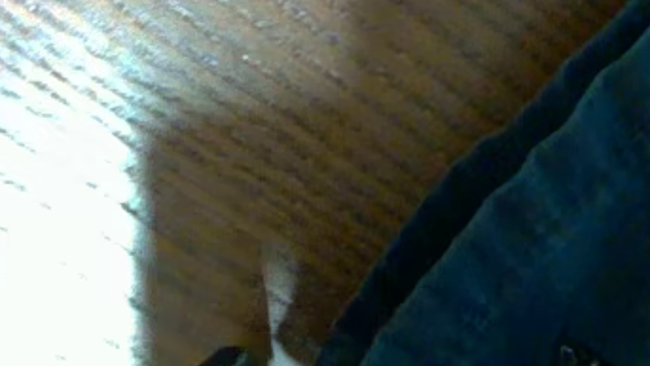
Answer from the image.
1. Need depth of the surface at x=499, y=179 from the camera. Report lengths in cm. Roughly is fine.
I'd estimate 9 centimetres.
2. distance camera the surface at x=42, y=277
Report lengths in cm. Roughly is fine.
I'd say 10 centimetres.
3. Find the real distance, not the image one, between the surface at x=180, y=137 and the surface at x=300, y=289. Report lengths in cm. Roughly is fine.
Roughly 3 centimetres in a straight line.
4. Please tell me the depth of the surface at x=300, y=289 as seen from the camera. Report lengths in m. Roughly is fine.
I'd estimate 0.10 metres.
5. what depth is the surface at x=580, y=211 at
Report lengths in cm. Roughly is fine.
I'd estimate 9 centimetres.
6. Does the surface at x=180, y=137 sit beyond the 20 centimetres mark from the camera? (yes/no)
No
